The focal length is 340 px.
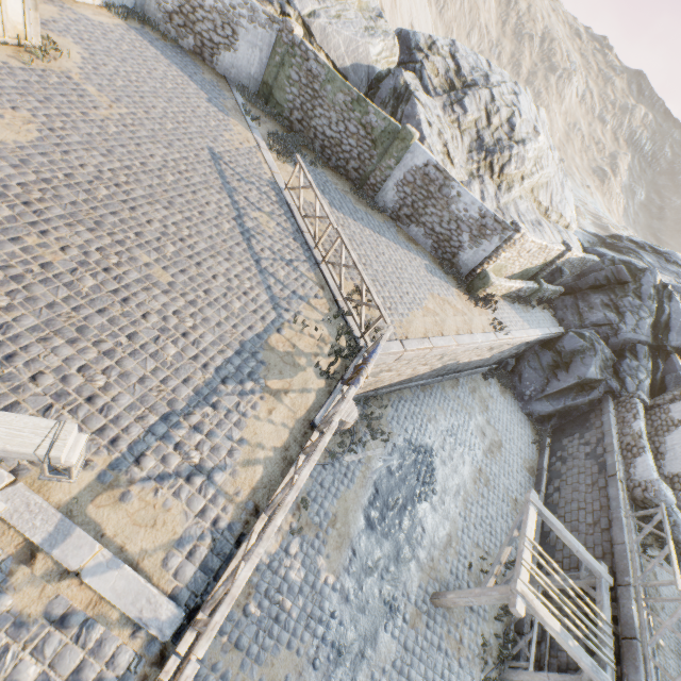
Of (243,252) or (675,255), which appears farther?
(675,255)

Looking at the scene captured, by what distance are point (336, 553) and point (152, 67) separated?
17.3 metres

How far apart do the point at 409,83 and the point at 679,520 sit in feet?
67.5

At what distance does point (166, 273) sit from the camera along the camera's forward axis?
7508 millimetres

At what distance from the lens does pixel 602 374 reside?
1769 centimetres

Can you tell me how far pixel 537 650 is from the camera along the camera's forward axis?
9969mm

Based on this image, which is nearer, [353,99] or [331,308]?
[331,308]

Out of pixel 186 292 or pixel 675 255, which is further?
pixel 675 255

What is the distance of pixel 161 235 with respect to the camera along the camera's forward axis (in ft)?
26.4

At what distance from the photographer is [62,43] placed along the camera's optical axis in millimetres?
10336

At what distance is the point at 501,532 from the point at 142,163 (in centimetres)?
1694

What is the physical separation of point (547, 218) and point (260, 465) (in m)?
25.1

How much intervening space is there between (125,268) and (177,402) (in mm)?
3182

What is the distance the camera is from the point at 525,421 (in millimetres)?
18188

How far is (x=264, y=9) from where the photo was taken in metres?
13.4

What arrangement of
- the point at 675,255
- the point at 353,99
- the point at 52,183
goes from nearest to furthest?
the point at 52,183, the point at 353,99, the point at 675,255

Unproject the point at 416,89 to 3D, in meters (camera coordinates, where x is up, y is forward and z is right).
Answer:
(11.92, 16.20, 3.62)

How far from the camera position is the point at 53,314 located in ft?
19.1

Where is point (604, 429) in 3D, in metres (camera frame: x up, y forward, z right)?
(-4.08, 15.65, 12.15)

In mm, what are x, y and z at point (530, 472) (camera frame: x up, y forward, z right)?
(-6173, 15867, 8851)

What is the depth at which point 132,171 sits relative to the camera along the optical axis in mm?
8766

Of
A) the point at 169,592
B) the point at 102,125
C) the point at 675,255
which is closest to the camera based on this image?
the point at 169,592

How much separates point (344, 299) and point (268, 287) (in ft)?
7.42
